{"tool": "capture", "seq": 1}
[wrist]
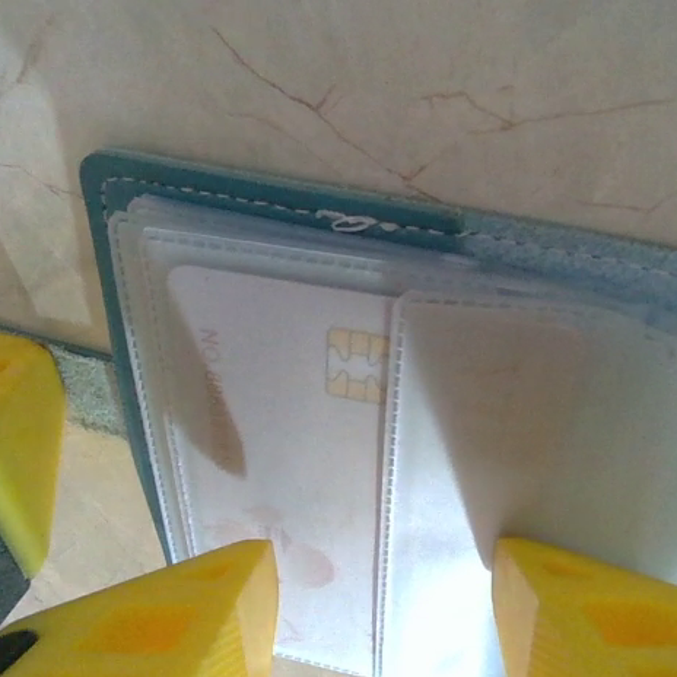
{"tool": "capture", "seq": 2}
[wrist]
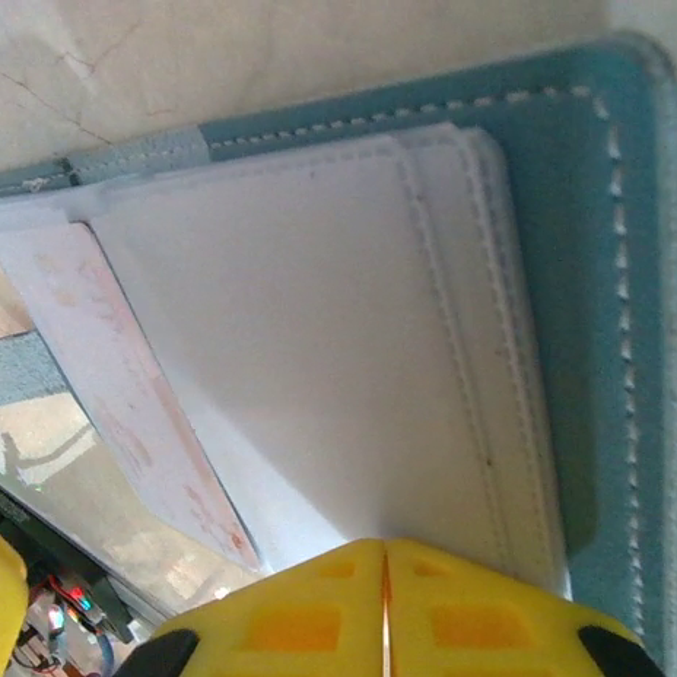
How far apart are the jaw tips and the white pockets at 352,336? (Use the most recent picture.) 4.2 centimeters
